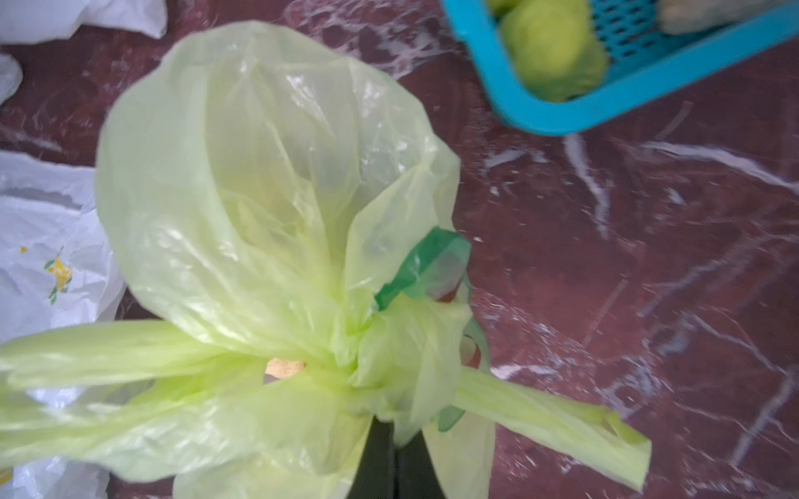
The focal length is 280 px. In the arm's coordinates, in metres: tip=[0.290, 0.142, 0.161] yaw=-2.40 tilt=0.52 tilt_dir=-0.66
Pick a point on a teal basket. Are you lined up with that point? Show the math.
Teal basket: pixel (703, 53)
Spot straight below the gripper: (411, 316)
Offset right in the image: about 0.134 m
Offset up in the image: about 0.133 m
Image right, in the arm's axes = (cos(yaw), sin(yaw)) = (cos(-2.40), sin(-2.40)) = (-0.737, -0.675)
Image up, in the arm's axes = (-sin(yaw), cos(yaw)) = (0.675, -0.737)
Move = offset right * image right + offset up * image up = 0.134 * (-0.737, -0.675) + 0.133 * (0.675, -0.737) = (-0.009, -0.188) m
Goal = tip + move = (0.290, 0.142) + (-0.009, -0.188) = (0.281, -0.046) m
Distance to move = sqrt((-0.009)^2 + (-0.188)^2) = 0.188 m
Lined up (within 0.02 m)? 0.188 >= 0.02, so no
